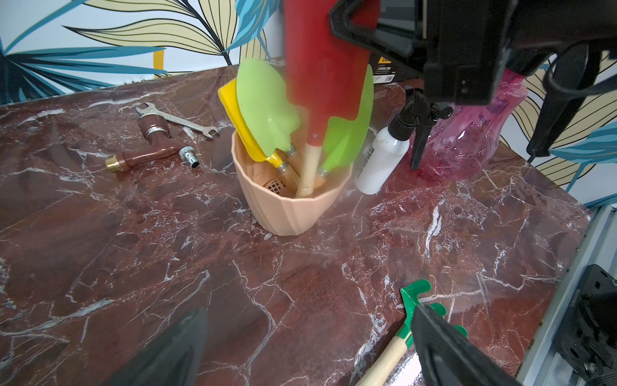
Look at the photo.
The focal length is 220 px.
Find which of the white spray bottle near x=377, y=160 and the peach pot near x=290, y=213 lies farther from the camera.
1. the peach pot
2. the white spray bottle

2. the white spray bottle

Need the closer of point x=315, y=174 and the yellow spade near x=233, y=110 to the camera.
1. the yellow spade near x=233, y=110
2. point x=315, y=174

1. the yellow spade near x=233, y=110

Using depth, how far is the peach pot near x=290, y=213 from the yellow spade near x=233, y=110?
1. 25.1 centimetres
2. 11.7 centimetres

2. 11.7 centimetres

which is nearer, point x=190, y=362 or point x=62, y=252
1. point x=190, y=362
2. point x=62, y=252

1. point x=190, y=362

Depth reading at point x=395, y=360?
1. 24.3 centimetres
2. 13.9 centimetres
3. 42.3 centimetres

1. 24.3 centimetres

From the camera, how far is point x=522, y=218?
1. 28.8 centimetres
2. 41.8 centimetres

2. 41.8 centimetres

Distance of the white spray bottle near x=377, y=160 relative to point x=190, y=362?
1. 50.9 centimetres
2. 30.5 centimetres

2. 30.5 centimetres

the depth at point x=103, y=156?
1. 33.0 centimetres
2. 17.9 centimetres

1. 33.0 centimetres

